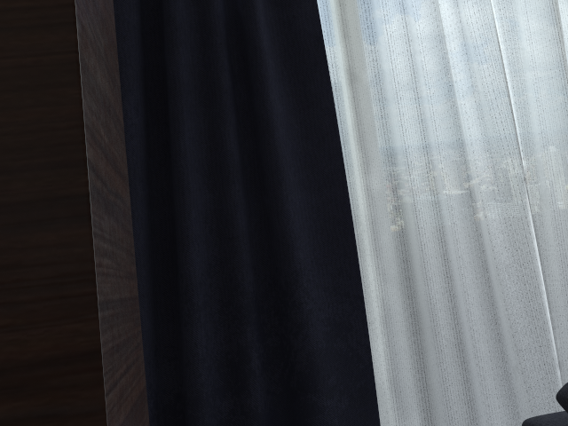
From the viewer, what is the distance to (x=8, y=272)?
0.72 m

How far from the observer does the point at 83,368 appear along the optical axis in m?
0.72

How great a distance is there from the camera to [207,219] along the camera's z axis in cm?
238

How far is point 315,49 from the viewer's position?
2.46 meters

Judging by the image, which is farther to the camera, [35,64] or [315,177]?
[315,177]

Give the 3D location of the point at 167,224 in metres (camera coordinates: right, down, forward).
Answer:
(-0.36, 0.03, 2.41)

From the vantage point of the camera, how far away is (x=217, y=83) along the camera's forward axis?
2.40 metres

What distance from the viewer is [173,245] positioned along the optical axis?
240 centimetres

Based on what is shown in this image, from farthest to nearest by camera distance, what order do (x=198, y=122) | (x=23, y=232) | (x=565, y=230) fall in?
(x=565, y=230) → (x=198, y=122) → (x=23, y=232)

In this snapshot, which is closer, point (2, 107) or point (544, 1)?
point (2, 107)

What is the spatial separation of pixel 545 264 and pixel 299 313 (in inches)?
32.4

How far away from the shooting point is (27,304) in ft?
2.36

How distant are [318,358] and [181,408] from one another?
42 cm

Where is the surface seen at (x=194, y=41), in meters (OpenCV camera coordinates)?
(-0.28, -0.54, 2.43)

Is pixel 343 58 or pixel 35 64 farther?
pixel 343 58

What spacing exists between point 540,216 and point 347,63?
31.6 inches

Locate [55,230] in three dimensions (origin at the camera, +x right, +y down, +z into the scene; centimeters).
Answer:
(-21, 2, 73)

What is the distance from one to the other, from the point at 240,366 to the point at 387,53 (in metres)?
1.11

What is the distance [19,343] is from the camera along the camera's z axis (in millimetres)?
718

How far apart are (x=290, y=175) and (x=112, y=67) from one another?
1338 mm

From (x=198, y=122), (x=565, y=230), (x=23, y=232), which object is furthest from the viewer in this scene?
(x=565, y=230)

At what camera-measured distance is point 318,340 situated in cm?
236

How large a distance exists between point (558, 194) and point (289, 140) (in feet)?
3.01
